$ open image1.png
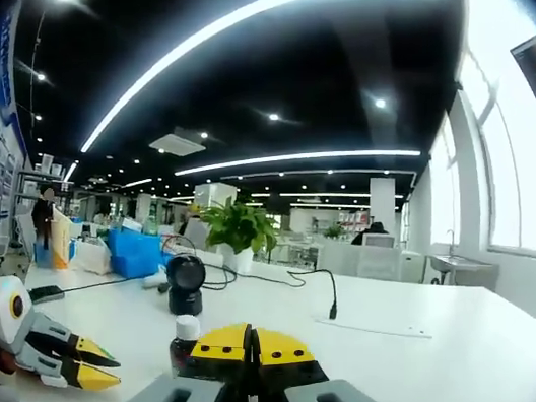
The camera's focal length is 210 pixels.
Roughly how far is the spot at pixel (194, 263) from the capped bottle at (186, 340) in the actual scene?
roughly 0.25 m
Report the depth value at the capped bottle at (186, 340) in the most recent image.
roughly 0.19 m
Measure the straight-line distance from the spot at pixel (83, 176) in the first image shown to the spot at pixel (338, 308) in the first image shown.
roughly 7.76 m
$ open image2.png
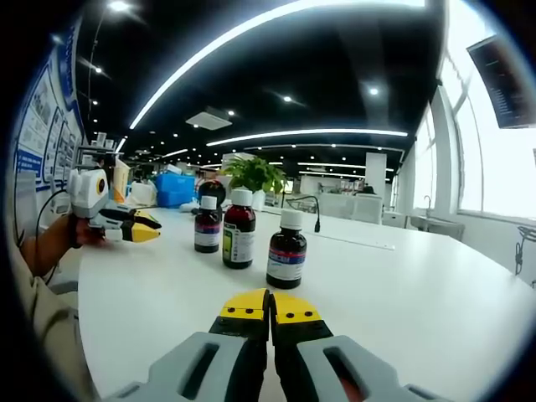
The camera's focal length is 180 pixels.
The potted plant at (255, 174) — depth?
roughly 0.96 m
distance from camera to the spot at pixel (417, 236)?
roughly 0.60 m
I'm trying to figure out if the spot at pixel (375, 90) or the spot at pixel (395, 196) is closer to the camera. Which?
the spot at pixel (375, 90)
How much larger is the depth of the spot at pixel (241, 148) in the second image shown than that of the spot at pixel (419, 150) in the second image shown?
roughly 2.59 m
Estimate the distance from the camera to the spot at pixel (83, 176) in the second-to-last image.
roughly 5.06 m
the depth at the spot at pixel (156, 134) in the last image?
roughly 4.83 m
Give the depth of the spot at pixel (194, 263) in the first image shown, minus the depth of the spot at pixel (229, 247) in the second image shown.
0.18 m
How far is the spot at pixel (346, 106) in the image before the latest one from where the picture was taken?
roughly 2.81 m
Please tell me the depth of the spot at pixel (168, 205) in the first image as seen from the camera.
roughly 5.03 m
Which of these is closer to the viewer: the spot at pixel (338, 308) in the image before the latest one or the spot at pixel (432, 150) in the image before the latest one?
the spot at pixel (338, 308) in the image before the latest one
